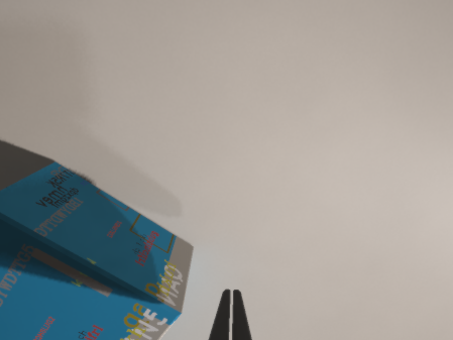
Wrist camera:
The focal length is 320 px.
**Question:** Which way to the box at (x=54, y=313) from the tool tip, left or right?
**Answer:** Confirmed: left.

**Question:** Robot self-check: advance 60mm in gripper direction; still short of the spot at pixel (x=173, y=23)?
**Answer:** no

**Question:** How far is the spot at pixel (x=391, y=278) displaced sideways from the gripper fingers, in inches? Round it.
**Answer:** 2in to the right, roughly.

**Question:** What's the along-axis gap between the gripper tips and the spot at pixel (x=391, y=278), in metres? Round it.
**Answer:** About 0.03m along the axis.

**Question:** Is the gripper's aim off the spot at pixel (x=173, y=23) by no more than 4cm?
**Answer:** no

